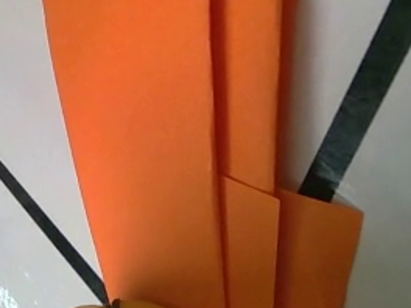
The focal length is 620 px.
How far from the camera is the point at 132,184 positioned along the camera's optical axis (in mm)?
91

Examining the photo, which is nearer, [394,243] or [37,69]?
[394,243]

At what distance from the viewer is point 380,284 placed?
0.07m

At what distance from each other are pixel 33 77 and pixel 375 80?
0.07 meters

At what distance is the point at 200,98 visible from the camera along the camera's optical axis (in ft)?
0.26

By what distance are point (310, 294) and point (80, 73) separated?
46 mm

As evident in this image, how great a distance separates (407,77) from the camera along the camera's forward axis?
65mm

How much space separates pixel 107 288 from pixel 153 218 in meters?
0.02

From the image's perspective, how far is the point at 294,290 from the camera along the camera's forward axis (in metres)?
0.08

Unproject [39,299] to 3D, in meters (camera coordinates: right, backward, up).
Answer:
(-0.033, -0.122, -0.029)

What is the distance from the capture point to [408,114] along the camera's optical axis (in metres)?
0.07

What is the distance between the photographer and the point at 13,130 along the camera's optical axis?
119 millimetres

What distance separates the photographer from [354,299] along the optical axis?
74mm

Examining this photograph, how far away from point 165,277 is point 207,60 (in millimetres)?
33

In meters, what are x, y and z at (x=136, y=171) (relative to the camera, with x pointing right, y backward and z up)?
(-0.010, -0.090, -0.003)

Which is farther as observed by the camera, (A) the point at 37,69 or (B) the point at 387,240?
(A) the point at 37,69

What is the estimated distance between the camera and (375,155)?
6.9cm

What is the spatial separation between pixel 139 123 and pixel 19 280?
0.06 metres

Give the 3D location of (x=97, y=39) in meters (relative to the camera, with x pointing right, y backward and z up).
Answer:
(-0.016, -0.089, 0.017)
